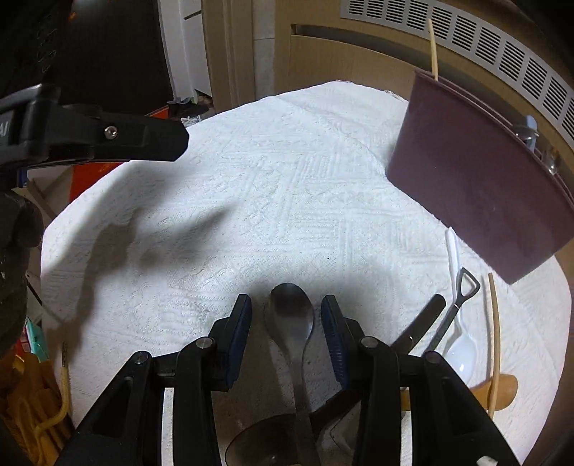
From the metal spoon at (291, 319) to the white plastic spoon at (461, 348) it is twelve centimetres.
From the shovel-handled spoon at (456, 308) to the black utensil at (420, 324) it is four centimetres.
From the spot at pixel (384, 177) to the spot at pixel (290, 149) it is nine centimetres.
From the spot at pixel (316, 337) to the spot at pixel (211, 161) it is eighteen centimetres.
